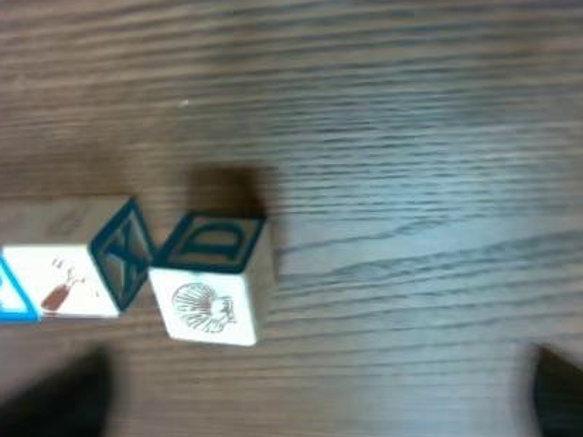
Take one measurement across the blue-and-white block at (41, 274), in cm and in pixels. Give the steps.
Real span ≈ 3.9 cm
Edges: (38, 202), (44, 314)
Span in pixels = sqrt((44 - 38)^2 + (314 - 202)^2) = 112 px
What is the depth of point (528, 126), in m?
0.124
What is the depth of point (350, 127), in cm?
13.3
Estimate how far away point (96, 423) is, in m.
0.075
